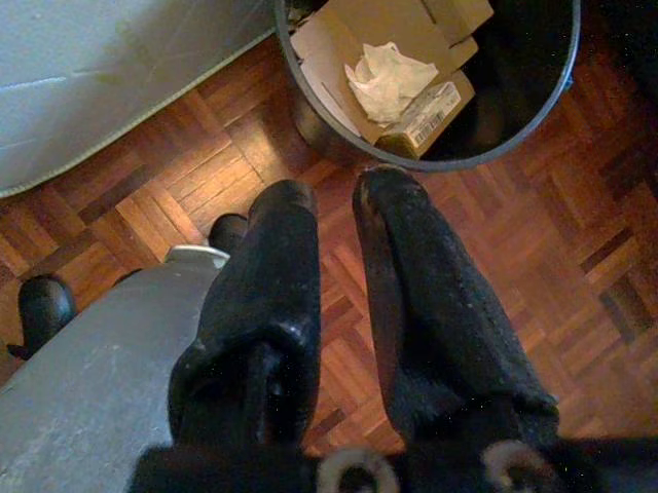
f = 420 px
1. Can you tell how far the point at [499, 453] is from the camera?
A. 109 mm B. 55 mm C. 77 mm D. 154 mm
B
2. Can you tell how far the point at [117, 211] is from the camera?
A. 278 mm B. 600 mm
B
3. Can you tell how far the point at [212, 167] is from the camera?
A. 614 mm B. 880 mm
A
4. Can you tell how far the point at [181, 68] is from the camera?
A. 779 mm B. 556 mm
B
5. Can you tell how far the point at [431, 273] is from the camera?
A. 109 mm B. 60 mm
B
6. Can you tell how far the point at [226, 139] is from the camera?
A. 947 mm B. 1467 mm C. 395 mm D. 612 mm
D
